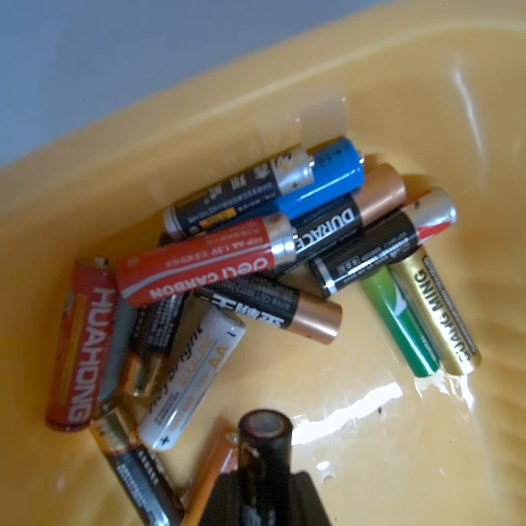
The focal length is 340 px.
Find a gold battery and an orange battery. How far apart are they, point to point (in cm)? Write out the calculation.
Gold battery: pixel (416, 277), depth ≈ 10.9 cm
Orange battery: pixel (85, 319), depth ≈ 9.4 cm
Offset in the image plane ≈ 9.9 cm
Depth offset = 10.9 - 9.4 = 1.5 cm
Straight-line distance = √(offset in the image plane² + depth offset²) = √(9.9² + 1.5²) = 10.0 cm
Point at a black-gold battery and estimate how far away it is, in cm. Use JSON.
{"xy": [133, 460], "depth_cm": 11.3}
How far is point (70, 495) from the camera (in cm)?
10.3
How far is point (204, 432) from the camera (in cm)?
12.5
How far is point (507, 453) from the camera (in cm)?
13.5
